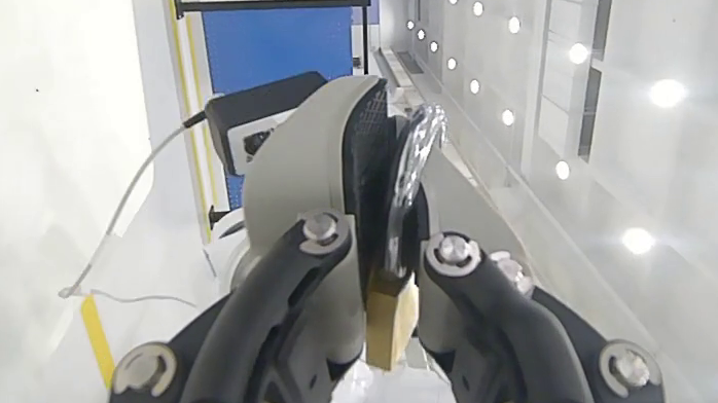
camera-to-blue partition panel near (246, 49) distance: 288.4 cm
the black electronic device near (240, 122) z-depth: 24.2 cm
